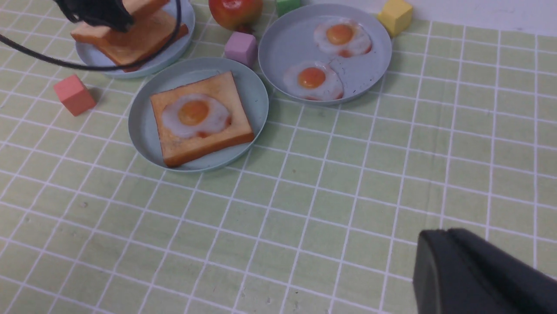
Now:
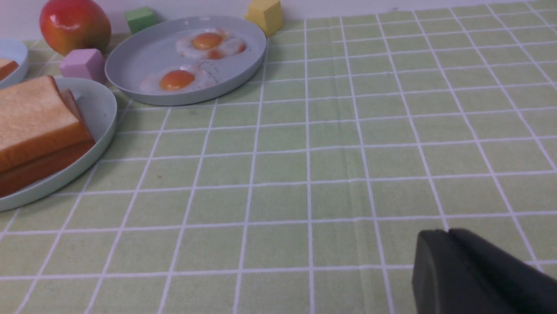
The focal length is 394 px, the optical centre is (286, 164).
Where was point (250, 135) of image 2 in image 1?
[362, 149]
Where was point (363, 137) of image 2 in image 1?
[448, 176]
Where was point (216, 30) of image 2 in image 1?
[349, 22]
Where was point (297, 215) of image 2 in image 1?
[384, 231]
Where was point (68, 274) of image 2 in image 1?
[237, 232]
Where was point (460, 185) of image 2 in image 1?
[507, 239]
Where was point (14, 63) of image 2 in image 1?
[185, 26]
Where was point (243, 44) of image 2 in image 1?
[370, 45]
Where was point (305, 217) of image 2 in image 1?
[390, 234]
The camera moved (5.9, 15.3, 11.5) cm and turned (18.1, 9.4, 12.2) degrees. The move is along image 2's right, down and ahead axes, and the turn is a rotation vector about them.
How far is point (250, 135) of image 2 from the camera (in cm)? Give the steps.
Match in image 1: (362, 149)
Lens distortion: small
Corrected for the turn = (362, 149) rotated by (-18.1, -9.4, -12.2) degrees = (306, 265)
Disparity in y = 265 - 135 = 130 px
Pixels from centre = 265 - 164 = 101 px
Depth = (focal length · move down - pixels from centre · move ahead) / disparity = (394 · 15.3 - 101 · 11.5) / 130 = (6028.2 - 1161.5) / 130 = 4866.7 / 130 = 37.4 cm
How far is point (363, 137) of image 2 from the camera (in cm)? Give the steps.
Match in image 1: (448, 176)
Lens distortion: small
Corrected for the turn = (448, 176) rotated by (-18.1, -9.4, -12.2) degrees = (394, 273)
Disparity in y = 273 - 137 = 136 px
Pixels from centre = 273 - 164 = 109 px
Depth = (focal length · move down - pixels from centre · move ahead) / disparity = (394 · 15.3 - 109 · 11.5) / 136 = (6028.2 - 1253.5) / 136 = 4774.7 / 136 = 35.1 cm
